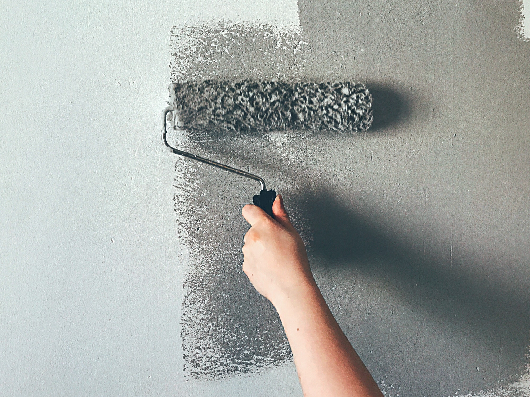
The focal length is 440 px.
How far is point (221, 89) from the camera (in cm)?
53.7
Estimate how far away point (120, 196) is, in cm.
56.7
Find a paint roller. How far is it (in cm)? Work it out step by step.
Pixel: (265, 113)
Opposite edges: (163, 118), (370, 108)
Size in pixels = √((370 − 163)² + (118 − 108)²) = 207 px
Actual size ≈ 26.0 cm
Distance = focal length × actual size ÷ size in pixels = 440 × 26.0 ÷ 207 = 55.3 cm
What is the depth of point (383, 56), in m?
0.617
